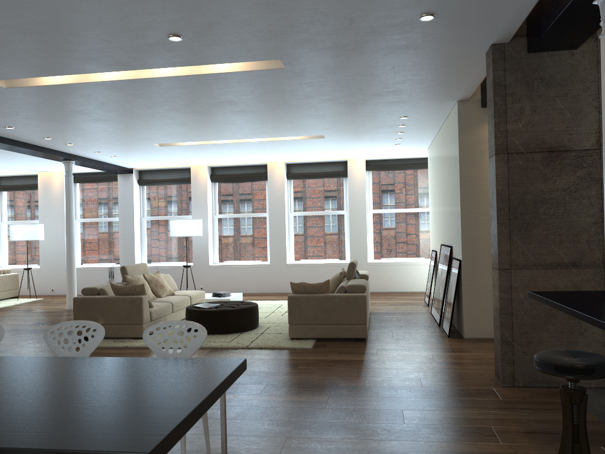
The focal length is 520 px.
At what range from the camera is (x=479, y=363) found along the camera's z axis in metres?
5.36

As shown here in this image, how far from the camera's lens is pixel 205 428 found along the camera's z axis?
329 centimetres

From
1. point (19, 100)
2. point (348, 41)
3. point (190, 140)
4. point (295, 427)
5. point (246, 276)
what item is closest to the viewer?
point (295, 427)

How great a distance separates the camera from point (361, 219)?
11.8 meters

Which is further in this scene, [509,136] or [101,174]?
[101,174]

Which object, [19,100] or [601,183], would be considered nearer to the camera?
[601,183]

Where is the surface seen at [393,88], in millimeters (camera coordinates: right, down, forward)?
(1037, -1574, 5951)

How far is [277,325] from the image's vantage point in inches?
304

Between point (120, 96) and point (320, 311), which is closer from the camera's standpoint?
point (120, 96)

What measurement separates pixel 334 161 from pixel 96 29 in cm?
839

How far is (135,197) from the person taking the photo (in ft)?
41.3

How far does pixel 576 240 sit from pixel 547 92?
4.26 feet

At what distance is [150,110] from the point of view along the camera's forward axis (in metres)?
6.72

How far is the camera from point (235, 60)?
4.86 meters

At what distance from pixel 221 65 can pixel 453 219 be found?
3.83m

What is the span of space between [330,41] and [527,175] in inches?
80.8

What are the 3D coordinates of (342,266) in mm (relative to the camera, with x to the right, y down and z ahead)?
(899, 899, 11807)

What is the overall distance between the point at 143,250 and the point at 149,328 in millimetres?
9852

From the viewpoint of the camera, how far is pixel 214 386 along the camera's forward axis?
228cm

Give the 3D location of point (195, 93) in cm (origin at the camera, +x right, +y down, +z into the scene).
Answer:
(-121, -152, 594)

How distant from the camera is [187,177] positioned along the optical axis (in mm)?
12628

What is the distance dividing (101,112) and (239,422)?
461 centimetres

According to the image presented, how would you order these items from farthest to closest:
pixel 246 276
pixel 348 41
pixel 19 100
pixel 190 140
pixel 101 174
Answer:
pixel 101 174 > pixel 246 276 > pixel 190 140 > pixel 19 100 > pixel 348 41
